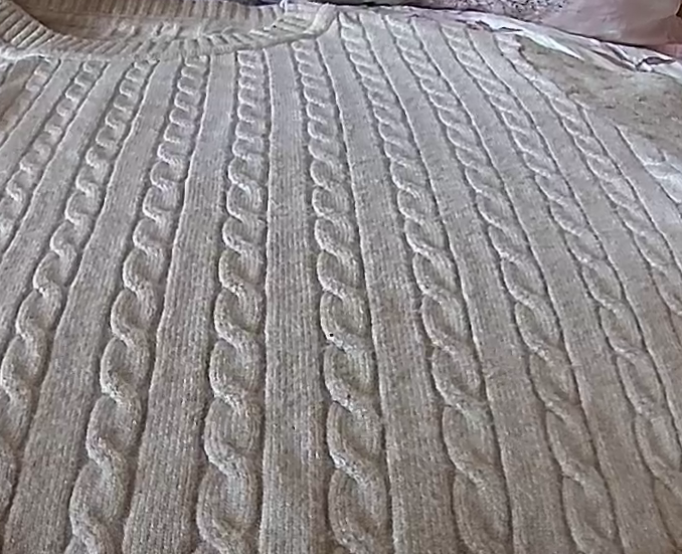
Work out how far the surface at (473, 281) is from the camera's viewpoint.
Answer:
0.176 metres
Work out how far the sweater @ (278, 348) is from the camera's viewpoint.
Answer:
0.150 metres
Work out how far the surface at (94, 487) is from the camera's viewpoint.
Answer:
0.116 metres
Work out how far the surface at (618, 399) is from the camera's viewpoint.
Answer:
0.145 metres
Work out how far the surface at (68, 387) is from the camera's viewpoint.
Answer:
0.135 metres
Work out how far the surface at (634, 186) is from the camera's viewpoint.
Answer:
0.228 metres
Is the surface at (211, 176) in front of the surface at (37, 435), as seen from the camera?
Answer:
no
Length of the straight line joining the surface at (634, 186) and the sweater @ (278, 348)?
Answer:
0.164 metres
